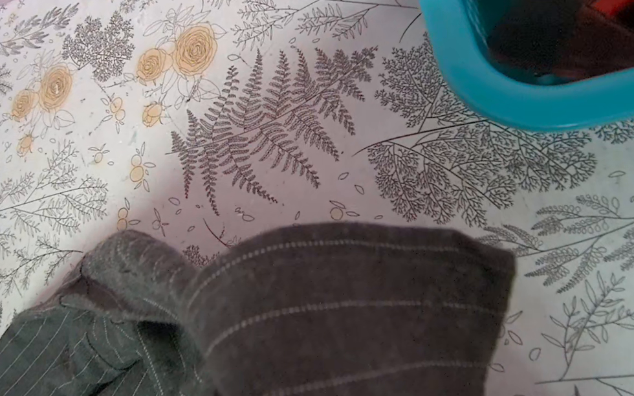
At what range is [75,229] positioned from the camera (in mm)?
330

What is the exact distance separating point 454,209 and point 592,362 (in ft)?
0.27

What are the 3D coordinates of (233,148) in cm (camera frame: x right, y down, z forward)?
(-5.9, -3.3, 29.6)

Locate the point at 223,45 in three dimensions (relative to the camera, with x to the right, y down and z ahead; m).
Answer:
(-0.070, -0.107, 0.308)

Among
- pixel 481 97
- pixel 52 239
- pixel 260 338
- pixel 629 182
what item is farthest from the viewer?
pixel 52 239

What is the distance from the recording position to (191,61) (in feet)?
1.03

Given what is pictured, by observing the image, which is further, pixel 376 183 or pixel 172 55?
pixel 172 55

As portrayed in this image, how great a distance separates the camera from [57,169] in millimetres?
344

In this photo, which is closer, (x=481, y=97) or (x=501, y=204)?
(x=481, y=97)

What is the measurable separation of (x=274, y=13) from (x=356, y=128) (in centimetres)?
10.2

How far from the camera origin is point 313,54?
28.6 centimetres

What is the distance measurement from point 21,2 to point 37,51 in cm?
6.9

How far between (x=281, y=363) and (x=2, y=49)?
46.8 cm

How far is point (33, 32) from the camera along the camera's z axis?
37.5cm

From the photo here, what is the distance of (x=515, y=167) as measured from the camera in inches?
9.68

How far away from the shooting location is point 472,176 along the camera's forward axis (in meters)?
0.25

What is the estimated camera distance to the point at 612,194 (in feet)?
0.76

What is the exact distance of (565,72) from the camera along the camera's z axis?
0.20 m

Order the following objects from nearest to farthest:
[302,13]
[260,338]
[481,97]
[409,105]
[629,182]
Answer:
[260,338] → [481,97] → [629,182] → [409,105] → [302,13]

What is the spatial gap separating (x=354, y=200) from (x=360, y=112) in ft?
0.17

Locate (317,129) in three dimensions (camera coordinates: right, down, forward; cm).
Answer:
(-0.1, -4.3, 28.0)

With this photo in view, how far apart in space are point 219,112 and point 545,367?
0.23m

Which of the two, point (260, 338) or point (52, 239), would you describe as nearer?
point (260, 338)
